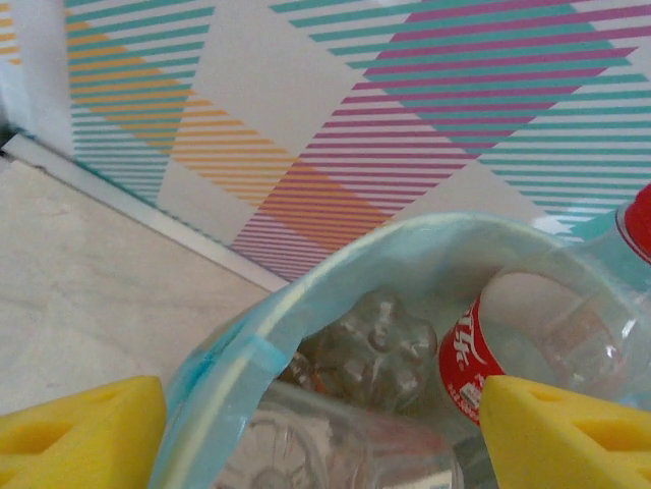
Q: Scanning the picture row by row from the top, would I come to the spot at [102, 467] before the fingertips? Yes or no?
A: no
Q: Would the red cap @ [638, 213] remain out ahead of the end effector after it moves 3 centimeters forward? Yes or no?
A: yes
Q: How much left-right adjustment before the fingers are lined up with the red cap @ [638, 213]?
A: right: 9.4 centimeters
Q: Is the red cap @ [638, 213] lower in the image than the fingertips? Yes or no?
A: no
